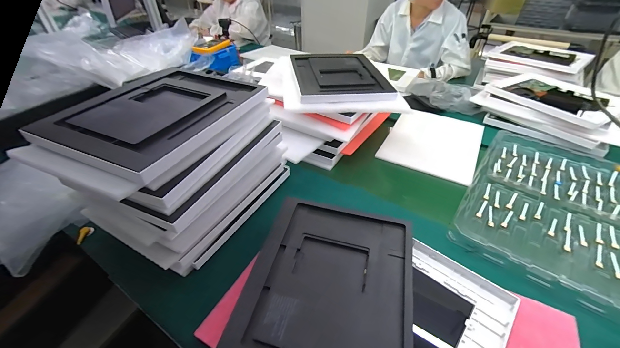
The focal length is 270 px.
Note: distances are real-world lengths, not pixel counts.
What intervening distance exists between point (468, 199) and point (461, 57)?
3.055ft

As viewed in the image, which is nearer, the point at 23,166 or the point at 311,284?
the point at 311,284

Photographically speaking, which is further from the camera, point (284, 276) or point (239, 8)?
point (239, 8)

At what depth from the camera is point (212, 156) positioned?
440 mm

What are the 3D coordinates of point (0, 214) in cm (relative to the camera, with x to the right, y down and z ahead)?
(-67.1, 8.7, 59.6)

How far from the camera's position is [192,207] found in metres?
0.401

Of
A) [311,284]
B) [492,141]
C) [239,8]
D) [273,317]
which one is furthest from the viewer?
[239,8]

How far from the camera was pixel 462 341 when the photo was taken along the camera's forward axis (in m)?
0.378

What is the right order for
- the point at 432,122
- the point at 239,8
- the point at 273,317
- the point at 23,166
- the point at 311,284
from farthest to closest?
the point at 239,8
the point at 432,122
the point at 23,166
the point at 311,284
the point at 273,317

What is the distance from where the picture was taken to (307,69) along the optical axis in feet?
2.639

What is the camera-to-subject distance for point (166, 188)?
372 millimetres

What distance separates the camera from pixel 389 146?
823mm

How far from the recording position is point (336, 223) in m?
0.521

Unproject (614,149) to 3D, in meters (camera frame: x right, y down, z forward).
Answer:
(0.854, -0.070, 0.773)

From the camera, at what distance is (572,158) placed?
0.738m

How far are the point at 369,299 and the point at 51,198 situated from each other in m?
0.687

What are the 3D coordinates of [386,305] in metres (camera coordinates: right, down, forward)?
(0.112, 0.193, 0.401)

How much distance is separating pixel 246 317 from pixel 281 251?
0.370 ft

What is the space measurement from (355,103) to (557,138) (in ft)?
1.915

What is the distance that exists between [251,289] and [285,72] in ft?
2.018

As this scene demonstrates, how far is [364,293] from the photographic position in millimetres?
415

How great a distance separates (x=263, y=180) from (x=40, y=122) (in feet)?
1.232

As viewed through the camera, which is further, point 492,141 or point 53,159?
point 492,141
